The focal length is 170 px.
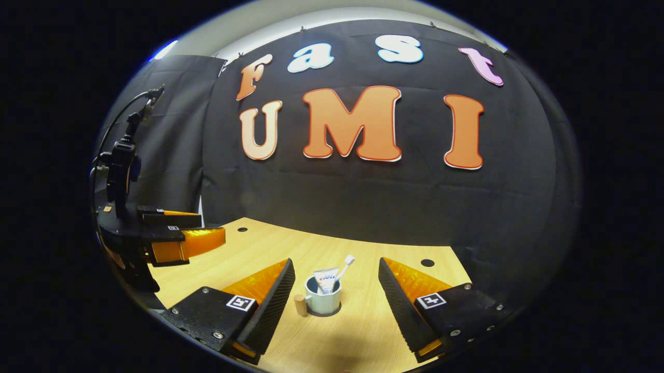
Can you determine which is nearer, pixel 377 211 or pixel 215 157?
pixel 377 211

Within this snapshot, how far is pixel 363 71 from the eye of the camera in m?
0.454

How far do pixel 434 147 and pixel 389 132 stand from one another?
16.2 cm

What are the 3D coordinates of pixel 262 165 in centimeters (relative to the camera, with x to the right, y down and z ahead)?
(-35.3, -14.8, 77.4)

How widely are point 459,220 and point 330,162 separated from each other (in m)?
0.570

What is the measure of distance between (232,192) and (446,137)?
1119 mm

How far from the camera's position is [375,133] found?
1.715 feet

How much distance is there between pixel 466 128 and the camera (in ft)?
1.238

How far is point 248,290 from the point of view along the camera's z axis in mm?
84

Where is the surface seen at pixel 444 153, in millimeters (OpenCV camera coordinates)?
(370, -144, 446)

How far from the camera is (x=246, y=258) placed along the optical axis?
0.538m

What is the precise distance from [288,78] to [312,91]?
0.178 meters

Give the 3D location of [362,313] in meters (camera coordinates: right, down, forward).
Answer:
(0.075, 0.340, 0.298)

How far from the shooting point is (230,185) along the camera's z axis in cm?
88.2

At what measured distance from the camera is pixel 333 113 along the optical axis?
554 mm

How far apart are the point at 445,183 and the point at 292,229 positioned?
73.4 cm

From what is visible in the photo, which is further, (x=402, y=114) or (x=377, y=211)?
(x=377, y=211)

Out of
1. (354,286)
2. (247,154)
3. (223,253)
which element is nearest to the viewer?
(354,286)

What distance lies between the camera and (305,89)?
0.564m

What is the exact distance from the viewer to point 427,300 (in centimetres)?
6.2

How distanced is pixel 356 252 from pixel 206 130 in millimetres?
1156

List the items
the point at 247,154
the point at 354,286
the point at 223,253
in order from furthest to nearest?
the point at 247,154
the point at 223,253
the point at 354,286

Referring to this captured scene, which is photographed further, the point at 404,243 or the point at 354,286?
the point at 404,243
